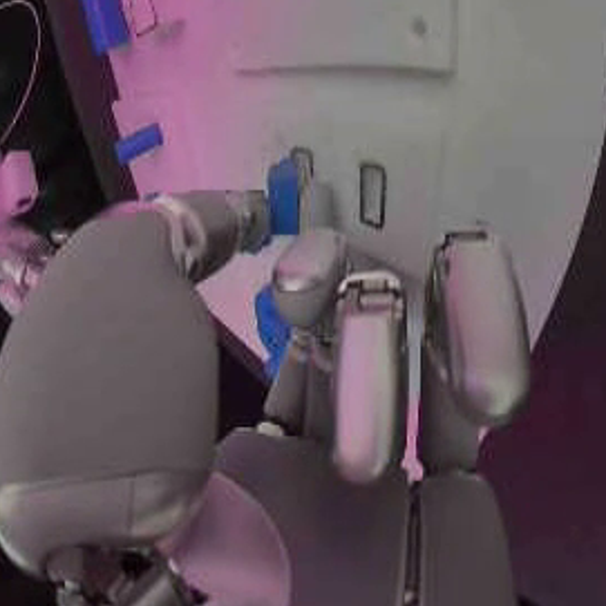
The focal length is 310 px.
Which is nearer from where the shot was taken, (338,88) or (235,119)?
(338,88)

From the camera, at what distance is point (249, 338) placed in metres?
0.322

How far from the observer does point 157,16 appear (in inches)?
5.10

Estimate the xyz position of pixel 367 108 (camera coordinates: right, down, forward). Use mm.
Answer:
(27, -59, 106)

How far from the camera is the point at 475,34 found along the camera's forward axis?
72 mm

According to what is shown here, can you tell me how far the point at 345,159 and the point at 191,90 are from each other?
118 millimetres

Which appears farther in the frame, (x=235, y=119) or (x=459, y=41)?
(x=235, y=119)

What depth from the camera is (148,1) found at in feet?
0.409

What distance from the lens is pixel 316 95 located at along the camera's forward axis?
0.118 metres

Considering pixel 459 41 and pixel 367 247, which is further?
pixel 367 247

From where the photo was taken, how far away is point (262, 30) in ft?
0.360

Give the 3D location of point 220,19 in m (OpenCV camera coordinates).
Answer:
(-0.038, -0.114, 0.120)

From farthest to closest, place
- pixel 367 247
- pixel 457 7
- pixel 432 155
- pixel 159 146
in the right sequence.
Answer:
pixel 159 146, pixel 367 247, pixel 432 155, pixel 457 7

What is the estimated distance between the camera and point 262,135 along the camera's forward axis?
146 mm

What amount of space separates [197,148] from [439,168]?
16.2 centimetres

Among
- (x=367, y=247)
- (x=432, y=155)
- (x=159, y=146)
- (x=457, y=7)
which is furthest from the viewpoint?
(x=159, y=146)

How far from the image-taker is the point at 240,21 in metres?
0.113

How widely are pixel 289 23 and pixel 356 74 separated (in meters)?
0.032

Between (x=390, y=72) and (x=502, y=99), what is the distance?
0.133 ft

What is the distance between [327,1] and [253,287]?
18.9 cm

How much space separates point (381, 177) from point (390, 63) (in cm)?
3.6

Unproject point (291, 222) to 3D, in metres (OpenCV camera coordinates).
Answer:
(-0.005, -0.030, 0.137)

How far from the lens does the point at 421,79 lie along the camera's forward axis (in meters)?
0.090
